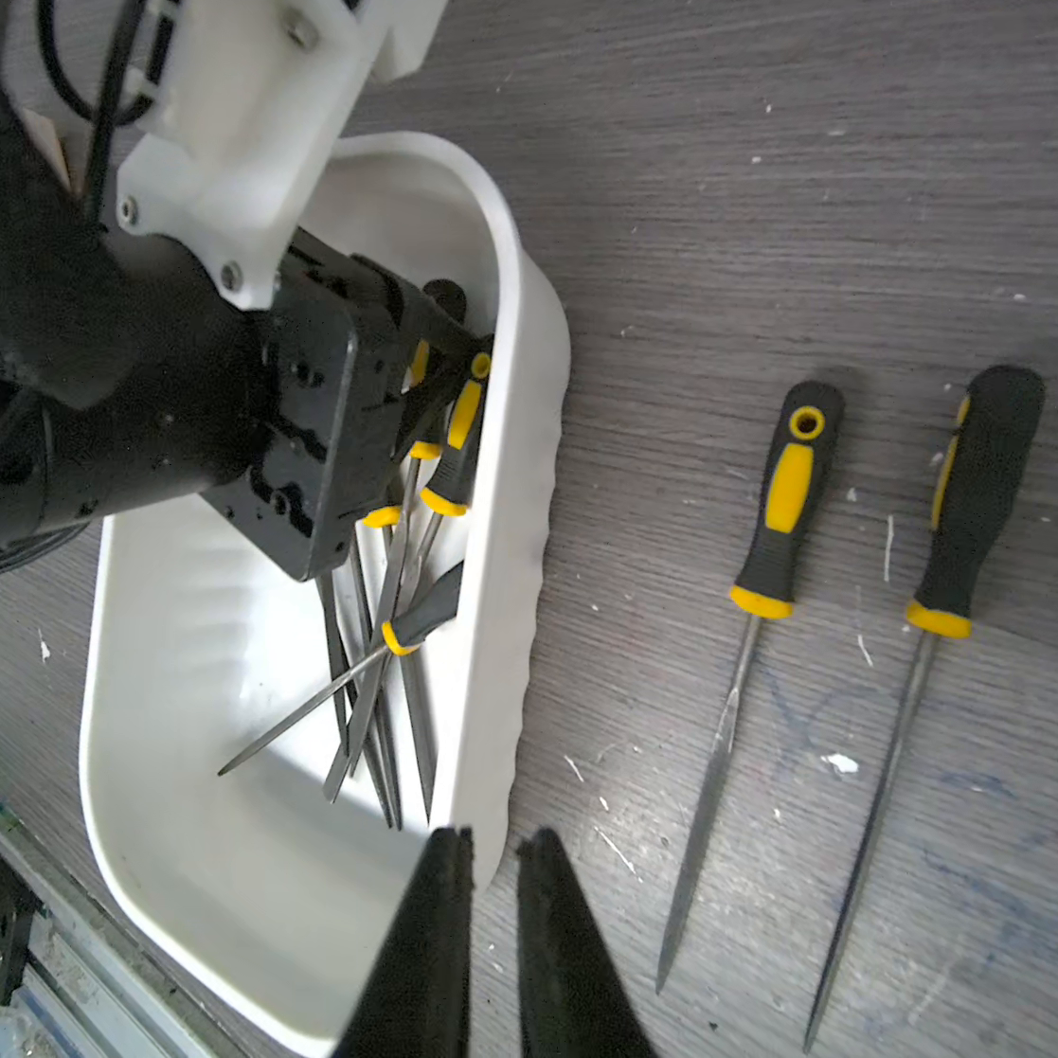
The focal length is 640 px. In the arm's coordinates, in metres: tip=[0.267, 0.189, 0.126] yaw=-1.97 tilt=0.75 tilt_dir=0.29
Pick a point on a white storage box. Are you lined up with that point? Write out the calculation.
White storage box: pixel (263, 878)
Going straight down, the gripper lands at: (704, 706)
Gap right in the image ~ -0.156 m
Gap up in the image ~ -0.070 m
Image right, in the arm's axes = (cos(yaw), sin(yaw)) = (cos(-1.97), sin(-1.97)) = (-0.389, -0.921)
Image up, in the arm's axes = (-sin(yaw), cos(yaw)) = (0.921, -0.389)
Move = gap right * image right + gap up * image up = -0.156 * (-0.389, -0.921) + (-0.070) * (0.921, -0.389) = (-0.004, 0.171) m
Goal = tip + move = (0.267, 0.189) + (-0.004, 0.171) = (0.263, 0.360) m
Distance to move = sqrt((-0.004)**2 + 0.171**2) = 0.171 m
Lined up (within 0.02 m)? 0.171 >= 0.02, so no
